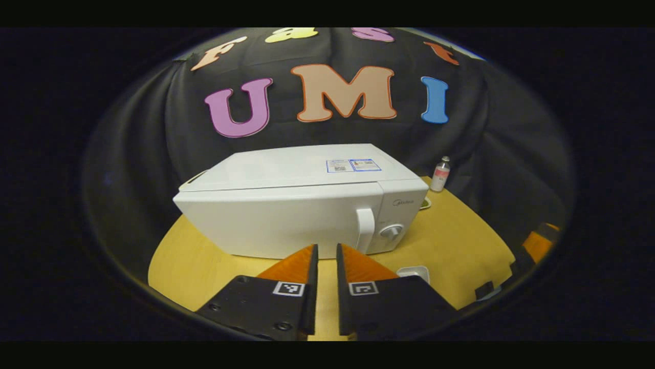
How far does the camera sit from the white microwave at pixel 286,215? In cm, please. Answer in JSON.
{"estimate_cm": 21}

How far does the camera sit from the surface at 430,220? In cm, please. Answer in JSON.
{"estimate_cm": 43}

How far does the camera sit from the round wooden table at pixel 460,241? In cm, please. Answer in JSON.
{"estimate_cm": 33}

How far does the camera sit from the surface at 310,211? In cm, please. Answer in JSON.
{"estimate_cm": 20}

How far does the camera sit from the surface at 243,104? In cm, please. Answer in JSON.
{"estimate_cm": 46}

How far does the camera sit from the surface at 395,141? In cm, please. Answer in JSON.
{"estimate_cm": 57}

